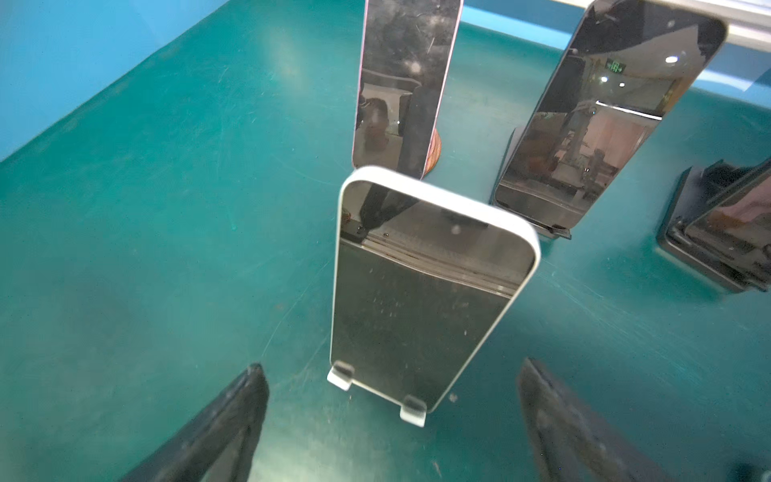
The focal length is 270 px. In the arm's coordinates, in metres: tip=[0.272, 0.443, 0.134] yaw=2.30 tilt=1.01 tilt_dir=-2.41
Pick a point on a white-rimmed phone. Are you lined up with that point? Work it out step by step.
White-rimmed phone: at (426, 292)
Spot straight below the gripper: (384, 397)
Gap right in the picture ≈ 0.019 m
Gap up in the picture ≈ 0.038 m
Picture right, in the arm's axes = (cos(yaw), sin(yaw)) = (cos(2.30), sin(2.30)) = (-0.666, 0.746)
Picture up, in the arm's axes = (-sin(yaw), cos(yaw)) = (-0.746, -0.666)
Move = gap right × picture right + gap up × picture up = 0.019 × (-0.666, 0.746) + 0.038 × (-0.746, -0.666) = (-0.041, -0.011) m
Target = tip + move = (0.272, 0.443) + (-0.041, -0.011) = (0.231, 0.432) m
Length of the move = √((-0.041)² + (-0.011)²) = 0.042 m
Lined up (within 0.02 m)? 0.042 ≥ 0.02, so no
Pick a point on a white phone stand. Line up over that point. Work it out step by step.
White phone stand: at (413, 411)
Spot straight below the gripper: (384, 397)
Gap right in the picture ≈ 0.019 m
Gap up in the picture ≈ -0.007 m
Picture right, in the arm's axes = (cos(yaw), sin(yaw)) = (cos(2.30), sin(2.30)) = (-0.666, 0.746)
Picture up, in the arm's axes = (-sin(yaw), cos(yaw)) = (-0.746, -0.666)
Move = gap right × picture right + gap up × picture up = 0.019 × (-0.666, 0.746) + (-0.007) × (-0.746, -0.666) = (-0.007, 0.019) m
Target = tip + move = (0.272, 0.443) + (-0.007, 0.019) = (0.265, 0.462) m
Length of the move = √((-0.007)² + 0.019²) = 0.02025 m
Lined up already (within 0.02 m)? 0.02025 ≥ 0.02, so no
